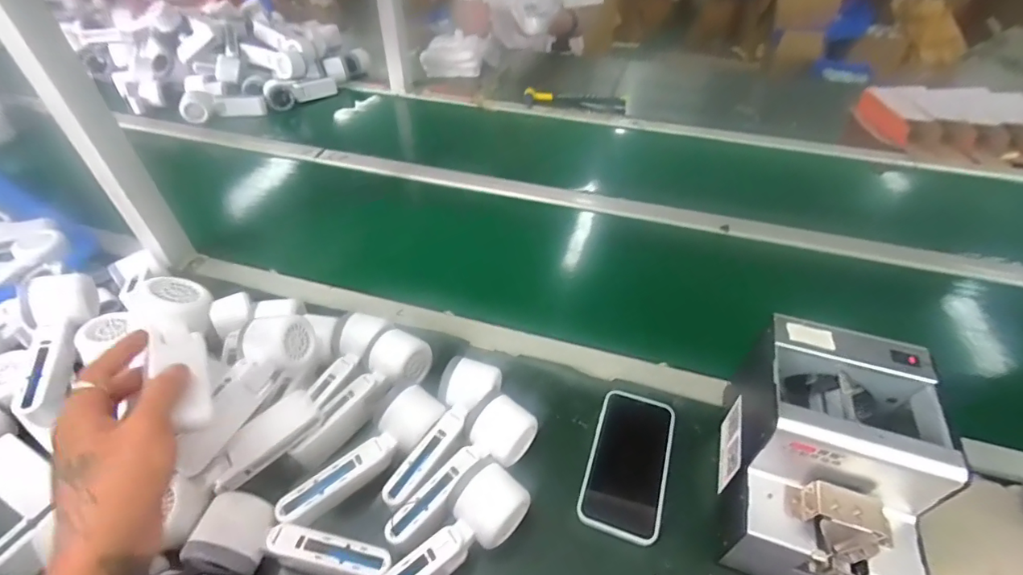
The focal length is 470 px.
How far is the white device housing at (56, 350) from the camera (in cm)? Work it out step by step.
Opposite edges: (65, 273), (48, 426)
True size across the line of sight: about 15.8 cm
Size in pixels = sqrt((65 - 48)^2 + (426 - 273)^2) = 154 px
Distance from the camera = focal length * true size / size in pixels = 470 * 15.8 / 154 = 48.2 cm
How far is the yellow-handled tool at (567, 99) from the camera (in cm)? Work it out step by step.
Opposite edges: (523, 96), (626, 105)
True size across the line of sight: about 24.3 cm
Size in pixels = sqrt((626 - 523)^2 + (105 - 96)^2) = 103 px
Distance from the camera = focal length * true size / size in pixels = 470 * 24.3 / 103 = 110.9 cm
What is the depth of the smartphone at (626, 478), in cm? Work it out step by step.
Opposite edges: (648, 398), (614, 536)
True size across the line of sight: about 14.1 cm
Size in pixels = sqrt((648 - 614)^2 + (536 - 398)^2) = 142 px
Distance from the camera = focal length * true size / size in pixels = 470 * 14.1 / 142 = 46.7 cm
